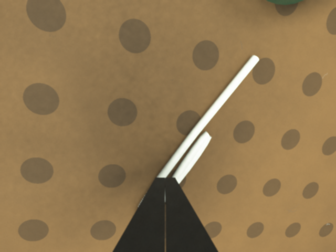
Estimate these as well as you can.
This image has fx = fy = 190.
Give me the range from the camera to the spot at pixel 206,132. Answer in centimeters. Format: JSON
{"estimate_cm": 15.7}
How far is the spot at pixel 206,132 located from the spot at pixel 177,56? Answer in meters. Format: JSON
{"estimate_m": 0.063}
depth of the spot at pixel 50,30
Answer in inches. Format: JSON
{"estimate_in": 4.6}
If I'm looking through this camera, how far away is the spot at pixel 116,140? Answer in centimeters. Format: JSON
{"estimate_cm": 14.7}
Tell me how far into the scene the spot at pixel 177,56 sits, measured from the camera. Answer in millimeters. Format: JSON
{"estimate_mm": 140}
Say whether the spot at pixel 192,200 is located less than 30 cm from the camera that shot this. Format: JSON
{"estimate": true}
